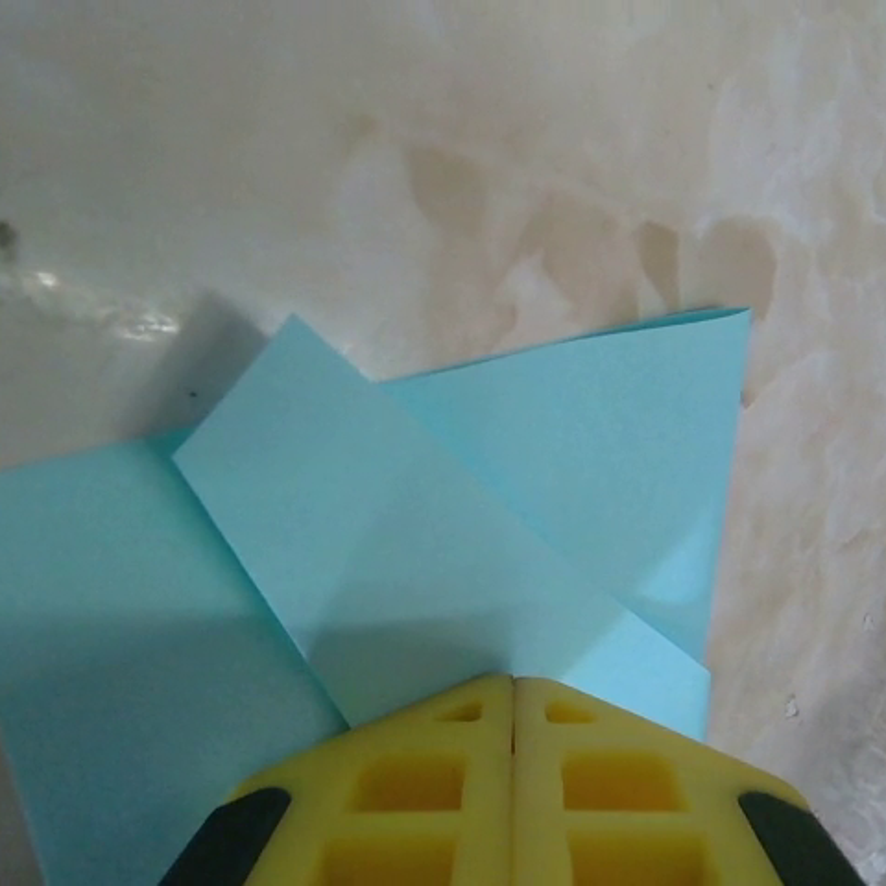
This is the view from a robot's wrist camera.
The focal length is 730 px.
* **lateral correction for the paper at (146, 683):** 30 mm left
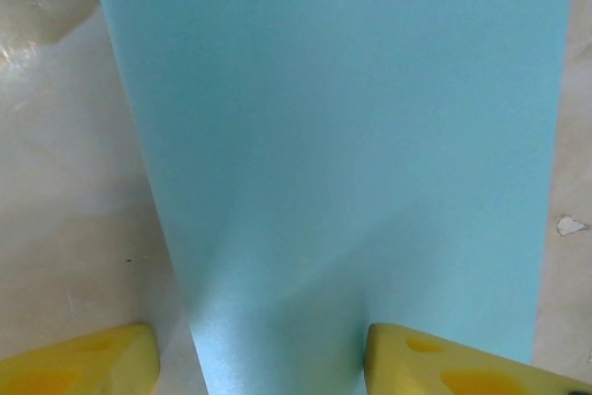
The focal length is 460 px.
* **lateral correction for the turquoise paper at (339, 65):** 14 mm right
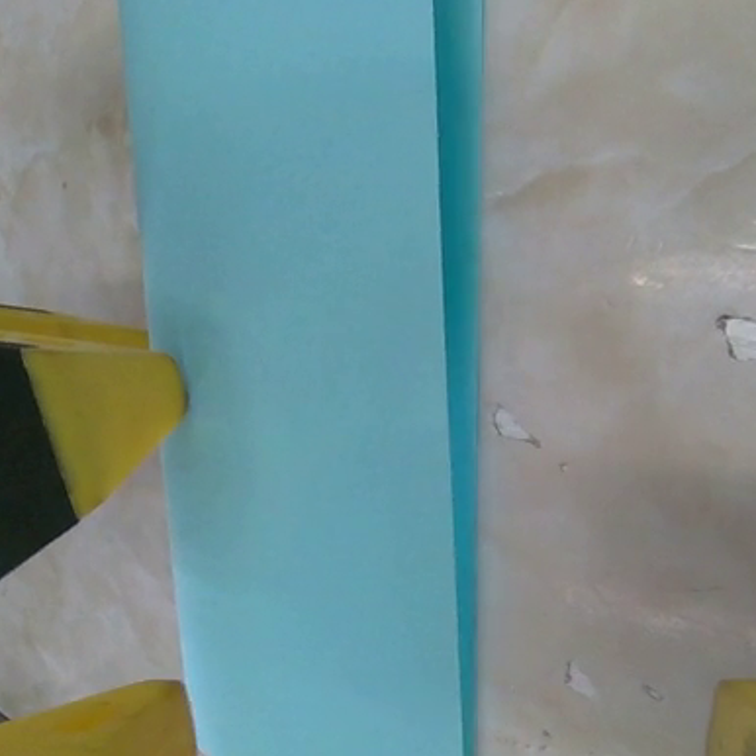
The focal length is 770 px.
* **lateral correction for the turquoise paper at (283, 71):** 38 mm left
